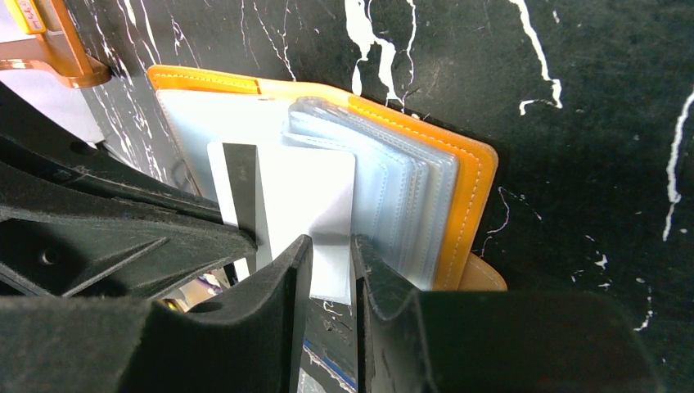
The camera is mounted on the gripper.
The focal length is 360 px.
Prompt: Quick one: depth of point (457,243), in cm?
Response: 12.0 centimetres

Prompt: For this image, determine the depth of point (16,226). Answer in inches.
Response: 5.3 inches

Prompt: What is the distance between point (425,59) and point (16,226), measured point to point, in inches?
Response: 6.3 inches

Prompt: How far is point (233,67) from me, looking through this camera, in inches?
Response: 7.2 inches

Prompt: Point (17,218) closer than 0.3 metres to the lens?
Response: yes

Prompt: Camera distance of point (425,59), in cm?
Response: 10.4 centimetres

